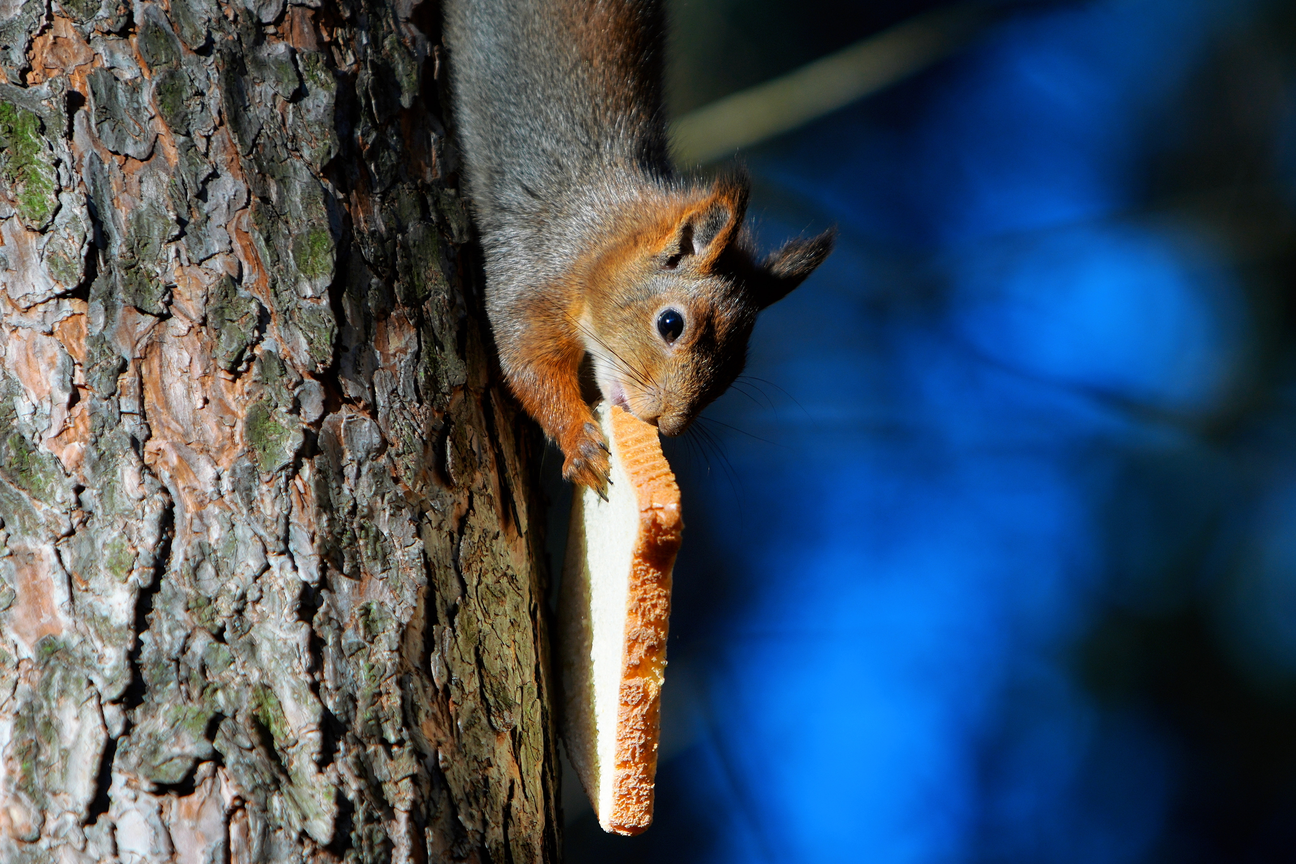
**How far into the scene is the slice of bread near <617, 625>, counting from the camera?
1: 42 centimeters
2: 26 centimeters**
2

**What's the physical length of the slice of bread near <617, 625>?
1: 10 centimeters
2: 21 centimeters
3: 86 centimeters
4: 43 centimeters**
1

